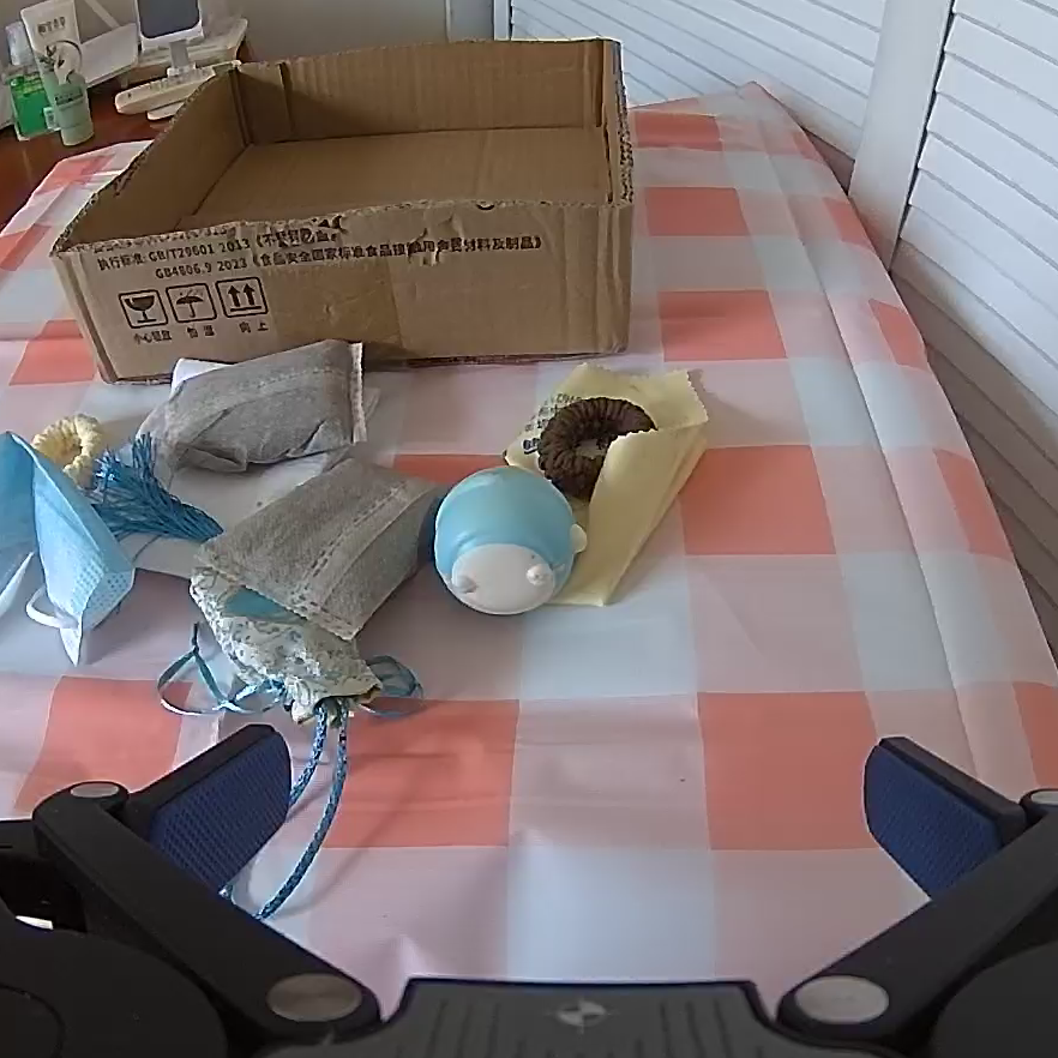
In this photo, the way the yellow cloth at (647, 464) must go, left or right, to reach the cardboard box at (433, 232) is left.
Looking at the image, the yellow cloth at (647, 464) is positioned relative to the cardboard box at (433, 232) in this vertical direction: down.
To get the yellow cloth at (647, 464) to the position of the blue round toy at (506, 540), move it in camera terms 4.6 centimeters left, 2.6 centimeters down and 3.9 centimeters back.
